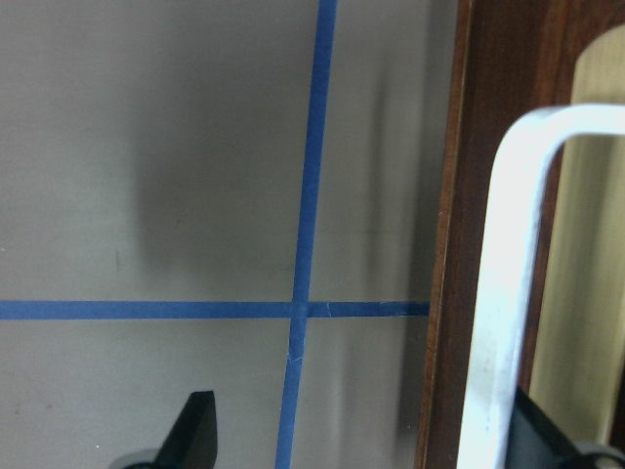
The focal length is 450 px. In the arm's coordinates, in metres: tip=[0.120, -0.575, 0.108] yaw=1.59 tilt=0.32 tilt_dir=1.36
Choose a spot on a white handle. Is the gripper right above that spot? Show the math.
White handle: pixel (530, 144)
Spot straight below the gripper: (278, 301)
Error right in the picture ~ 0.055 m
Error up in the picture ~ 0.087 m
Picture right, in the arm's axes = (cos(yaw), sin(yaw)) = (cos(1.59), sin(1.59)) = (-0.019, 1.000)
Picture up, in the arm's axes = (-sin(yaw), cos(yaw)) = (-1.000, -0.019)
Move = error right * picture right + error up * picture up = 0.055 * (-0.019, 1.000) + 0.087 * (-1.000, -0.019) = (-0.088, 0.053) m
New position = tip + move = (0.120, -0.575) + (-0.088, 0.053) = (0.032, -0.522) m
Distance to move = sqrt((-0.088)**2 + 0.053**2) = 0.103 m
Lined up (within 0.02 m)? 0.103 >= 0.02, so no
